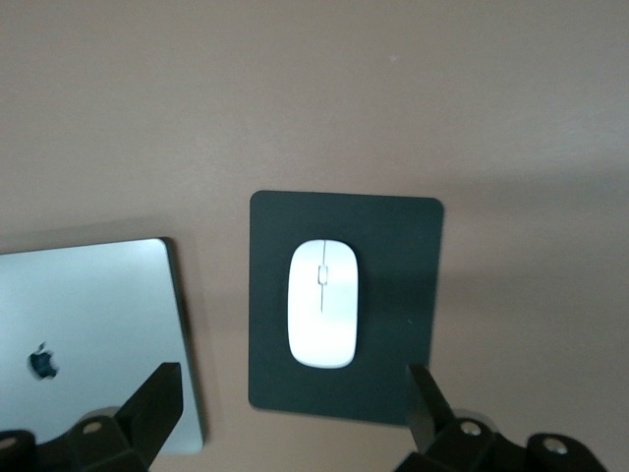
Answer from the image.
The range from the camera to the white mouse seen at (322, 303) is 31.7 centimeters.
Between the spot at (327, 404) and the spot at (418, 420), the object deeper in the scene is the spot at (327, 404).
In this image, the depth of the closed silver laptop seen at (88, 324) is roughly 35.7 centimeters.
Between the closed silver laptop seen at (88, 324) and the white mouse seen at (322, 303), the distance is 22.6 centimeters.
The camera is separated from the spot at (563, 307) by 31.5 centimeters.
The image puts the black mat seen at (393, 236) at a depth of 32.0 centimeters.
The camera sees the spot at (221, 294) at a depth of 34.7 centimeters.
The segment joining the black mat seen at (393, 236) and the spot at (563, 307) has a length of 15.3 centimeters.
